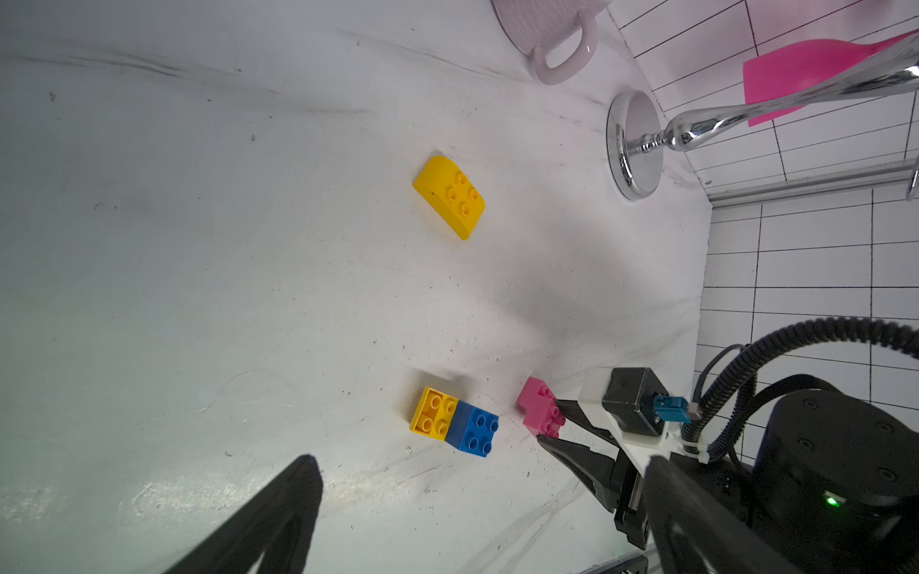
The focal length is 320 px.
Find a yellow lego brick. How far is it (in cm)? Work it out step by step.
Pixel: (442, 184)
Edge pixels: (425, 166), (477, 222)
Span in pixels = √((477 − 425)² + (222 − 166)²) = 76 px
Real span ≈ 6.0 cm
Distance = focal length × real span / span in pixels = 320 × 6.0 / 76 = 25.3 cm
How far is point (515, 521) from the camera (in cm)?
35.0
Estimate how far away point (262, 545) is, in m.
0.071
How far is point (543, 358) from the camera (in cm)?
37.6
